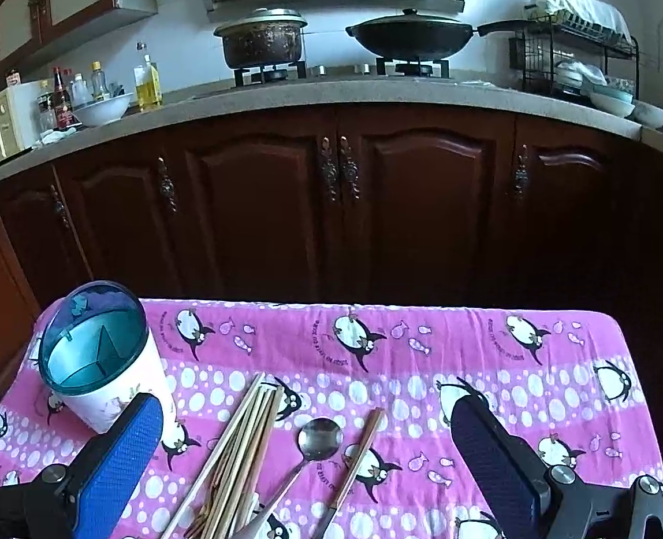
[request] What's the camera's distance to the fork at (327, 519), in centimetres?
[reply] 23.6cm.
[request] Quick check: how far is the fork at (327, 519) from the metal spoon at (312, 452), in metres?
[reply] 0.067m.
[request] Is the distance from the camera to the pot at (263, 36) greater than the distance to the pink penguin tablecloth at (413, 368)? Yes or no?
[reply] Yes.
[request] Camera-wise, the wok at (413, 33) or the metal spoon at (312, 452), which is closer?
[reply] The metal spoon.
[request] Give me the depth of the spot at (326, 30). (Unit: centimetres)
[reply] 103.3cm.
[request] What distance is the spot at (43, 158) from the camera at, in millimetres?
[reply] 730mm.
